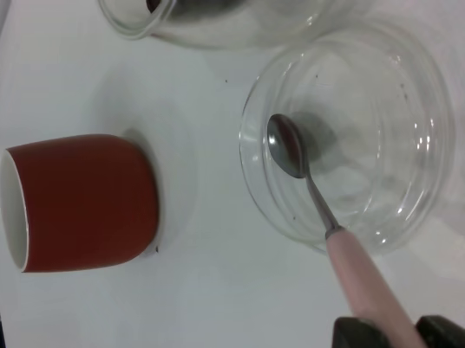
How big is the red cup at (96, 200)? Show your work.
Real size ≈ 11.2 cm
Edges: (1, 211), (156, 194)
Size in the image = √((156 - 1)² + (211 - 194)²) = 156 px
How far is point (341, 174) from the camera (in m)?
0.213
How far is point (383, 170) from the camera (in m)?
0.196
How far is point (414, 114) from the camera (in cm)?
18.2
